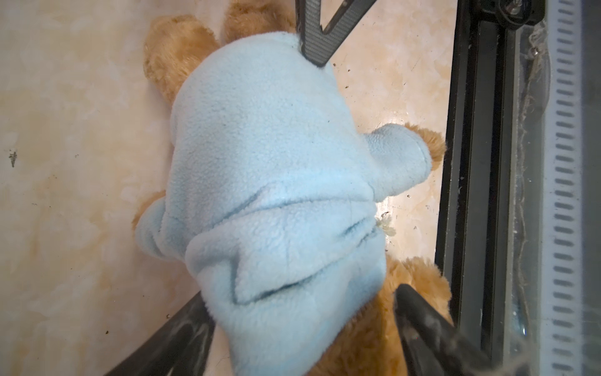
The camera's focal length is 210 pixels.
Suppose the lens is sharp at the distance of the teddy bear at pixel (x=264, y=212). Is the paw at pixel (x=253, y=17) blurry from being behind the focus or in front of the focus?
a. behind the focus
b. in front of the focus

a

To get the paw at pixel (x=253, y=17) sharp after focusing on the teddy bear at pixel (x=264, y=212), would the focus have to move farther out?
a. yes
b. no

a

